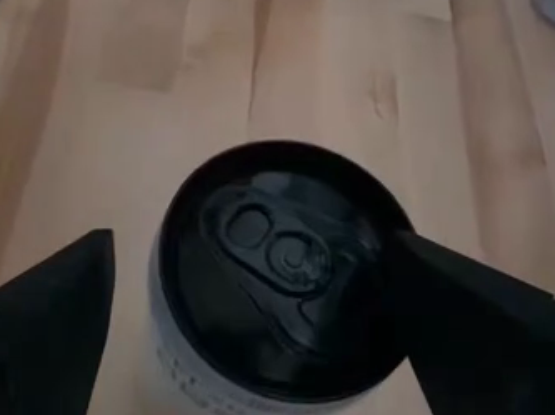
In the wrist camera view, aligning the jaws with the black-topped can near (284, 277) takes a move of 0.4 cm to the right and 0.2 cm down.
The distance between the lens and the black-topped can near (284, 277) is 10.8 cm.
